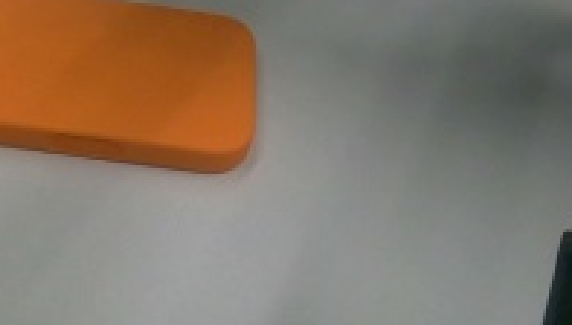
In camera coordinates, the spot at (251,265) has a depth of 19 centimetres.
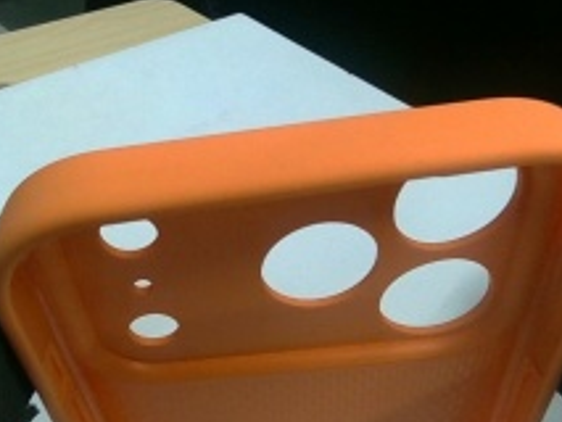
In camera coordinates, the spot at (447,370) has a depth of 9 centimetres.
